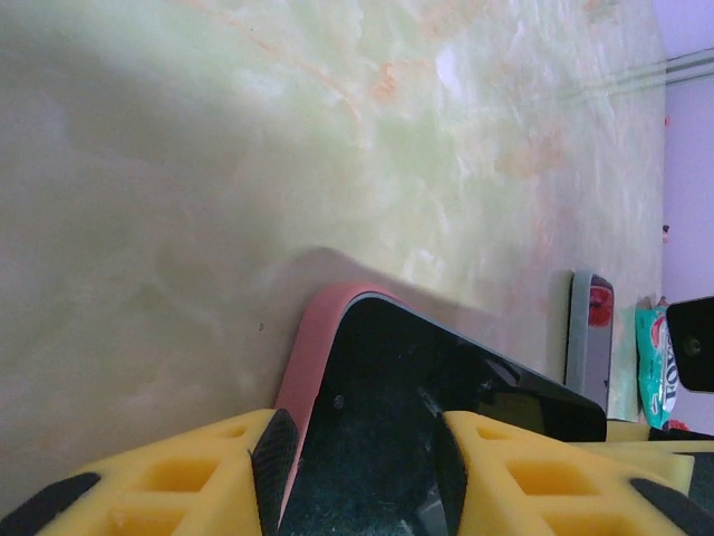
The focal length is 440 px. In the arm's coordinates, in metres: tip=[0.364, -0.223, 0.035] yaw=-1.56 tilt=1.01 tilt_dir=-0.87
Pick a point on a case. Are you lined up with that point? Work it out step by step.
Case: pixel (312, 346)
Going straight down, the gripper lands at: (325, 396)
Offset right in the picture ≈ -0.002 m
Offset up in the picture ≈ 0.012 m
Picture right, in the arm's axes = (cos(yaw), sin(yaw)) = (cos(-1.56), sin(-1.56)) = (0.011, -1.000)
Picture up, in the arm's axes = (-sin(yaw), cos(yaw)) = (1.000, 0.011)
Move = offset right × picture right + offset up × picture up = -0.002 × (0.011, -1.000) + 0.012 × (1.000, 0.011) = (0.012, 0.002) m
Goal = tip + move = (0.364, -0.223) + (0.012, 0.002) = (0.376, -0.221) m
Distance to move = √(0.012² + 0.002²) = 0.012 m
Lined up (within 0.02 m)? 0.012 < 0.02, so yes
